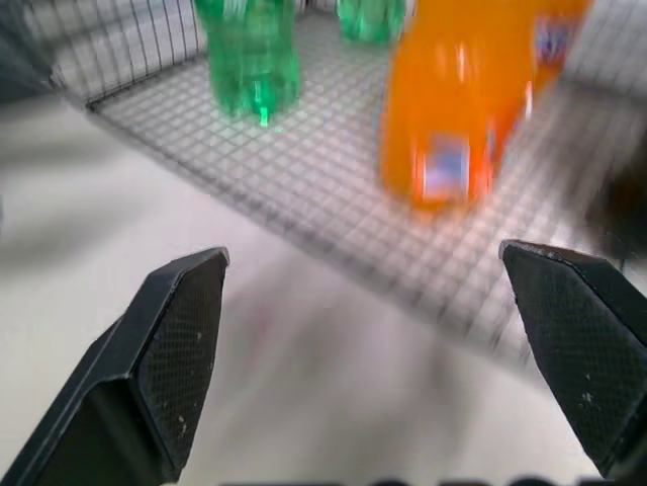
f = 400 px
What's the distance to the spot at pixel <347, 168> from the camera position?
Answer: The spot at pixel <347, 168> sits about 237 millimetres away.
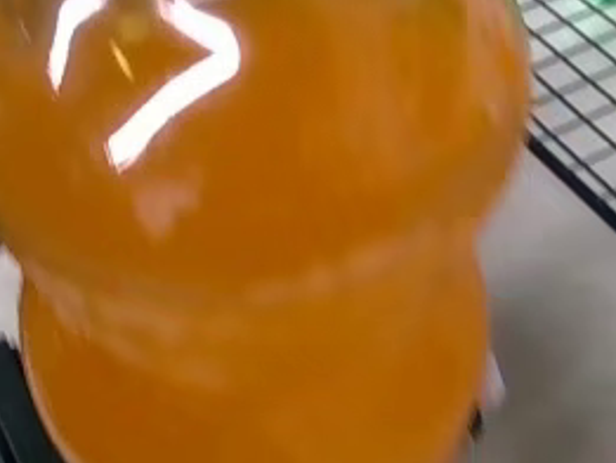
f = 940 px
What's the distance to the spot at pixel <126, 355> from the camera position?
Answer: The spot at pixel <126, 355> sits about 93 millimetres away.
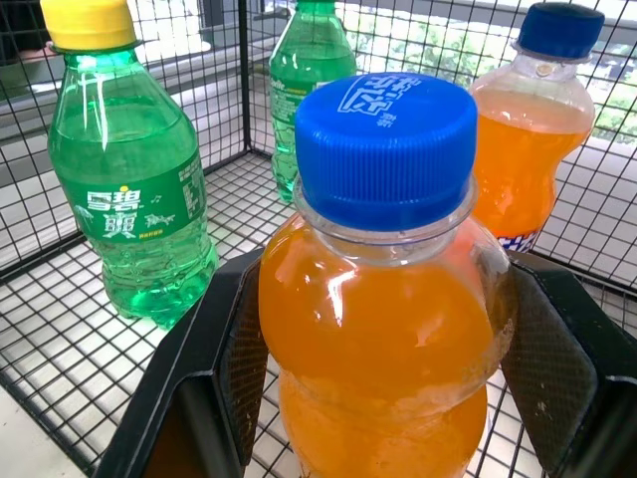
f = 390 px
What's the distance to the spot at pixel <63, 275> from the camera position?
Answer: The spot at pixel <63, 275> sits about 245 millimetres away.
